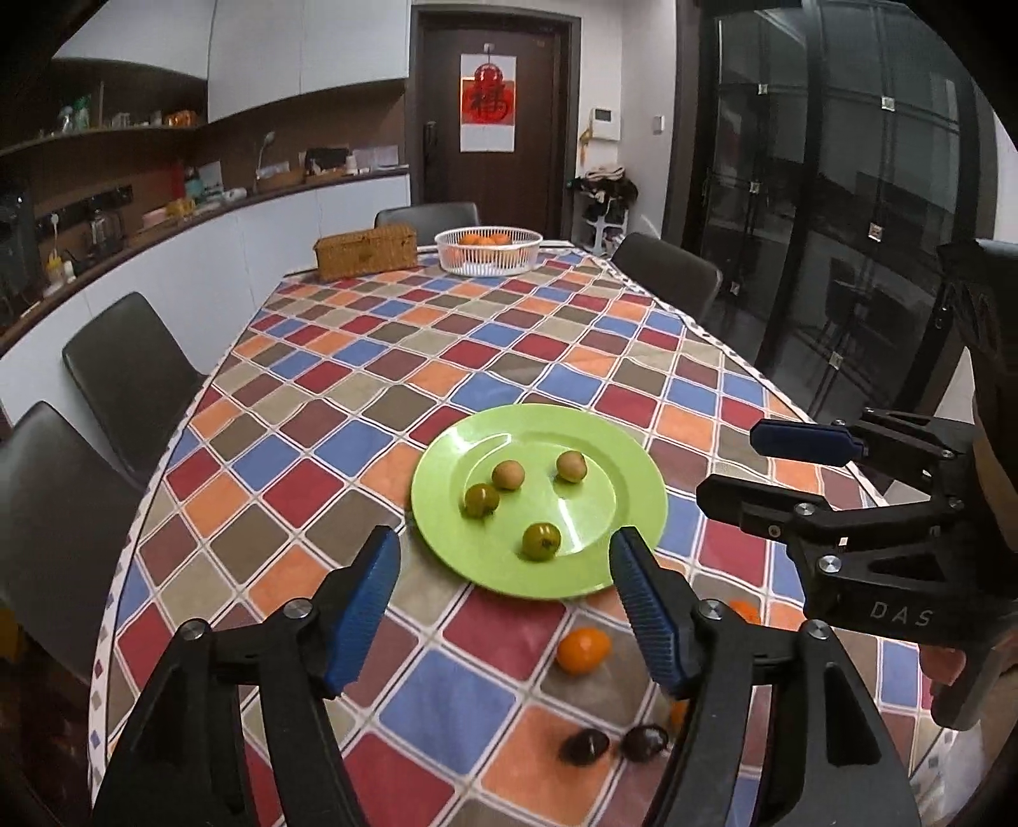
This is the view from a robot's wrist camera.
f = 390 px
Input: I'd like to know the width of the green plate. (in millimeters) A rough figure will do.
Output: Something like 217 mm.
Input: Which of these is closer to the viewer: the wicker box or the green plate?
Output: Looks like the green plate.
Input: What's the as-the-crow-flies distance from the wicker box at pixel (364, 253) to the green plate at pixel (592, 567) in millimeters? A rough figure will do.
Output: approx 871 mm
